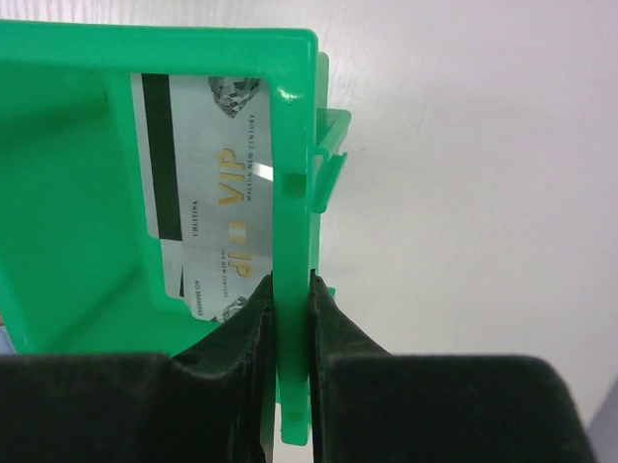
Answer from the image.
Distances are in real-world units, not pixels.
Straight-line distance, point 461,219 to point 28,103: 27.6 centimetres.
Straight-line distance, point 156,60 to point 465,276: 29.6 centimetres.
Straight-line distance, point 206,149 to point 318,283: 8.4 centimetres.
